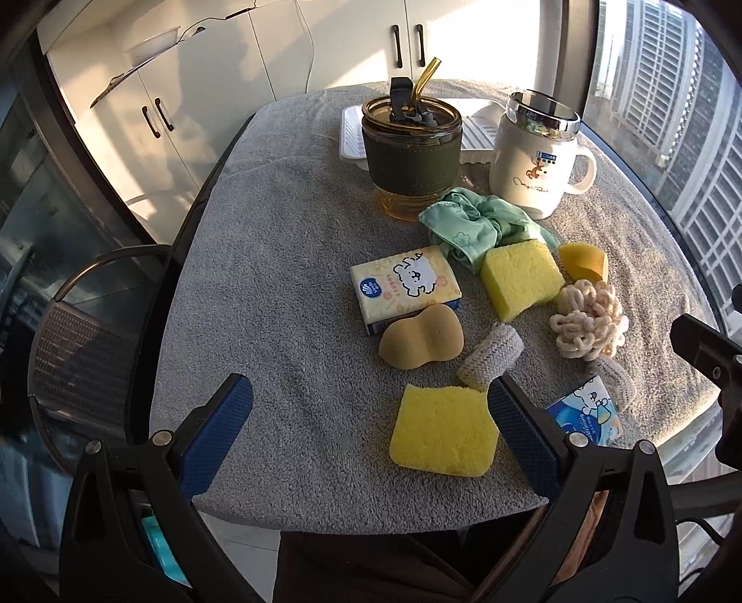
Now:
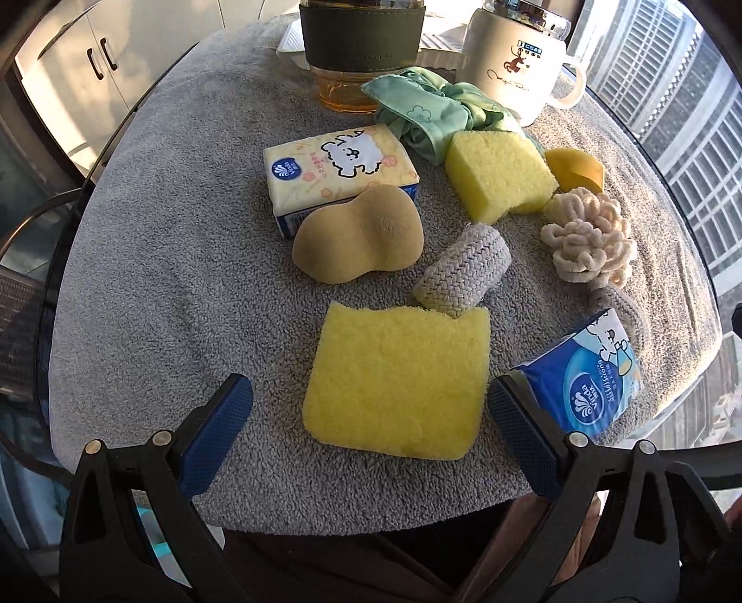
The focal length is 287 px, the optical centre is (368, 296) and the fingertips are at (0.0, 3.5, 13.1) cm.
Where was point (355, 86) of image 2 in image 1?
[411, 206]
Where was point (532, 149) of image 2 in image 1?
[546, 252]
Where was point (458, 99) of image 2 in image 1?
[490, 216]
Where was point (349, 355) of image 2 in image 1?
[417, 414]
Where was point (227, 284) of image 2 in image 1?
[328, 365]
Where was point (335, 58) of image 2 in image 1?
[396, 185]
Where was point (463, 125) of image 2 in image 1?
[494, 243]
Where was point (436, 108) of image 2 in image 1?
[474, 232]
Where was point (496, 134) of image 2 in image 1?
[518, 246]
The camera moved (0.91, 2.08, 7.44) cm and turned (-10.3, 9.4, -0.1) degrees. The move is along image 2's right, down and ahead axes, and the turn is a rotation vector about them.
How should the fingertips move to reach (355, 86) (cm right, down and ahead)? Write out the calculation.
Match in image 1: (411, 206)
Lens distortion: too large to triangulate
Depth by eye ≈ 16.6 cm
Right of the camera ≈ -0.9 cm
Down from the camera ≈ -15.1 cm
Offset = (right, down, depth) − fingertips = (-0.9, -15.1, 16.6) − (0.0, 3.5, 13.1) = (-0.9, -18.6, 3.5) cm
If I closed now, would that point be between the fingertips? no
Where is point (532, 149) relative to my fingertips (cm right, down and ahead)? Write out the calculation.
Match in image 1: (546, 252)
Lens distortion: too large to triangulate
Depth by eye ≈ 14.8 cm
Right of the camera ≈ 10.8 cm
Down from the camera ≈ -9.7 cm
Offset = (right, down, depth) − fingertips = (10.8, -9.7, 14.8) − (0.0, 3.5, 13.1) = (10.8, -13.2, 1.7) cm
If I closed now, would that point be between the fingertips? no
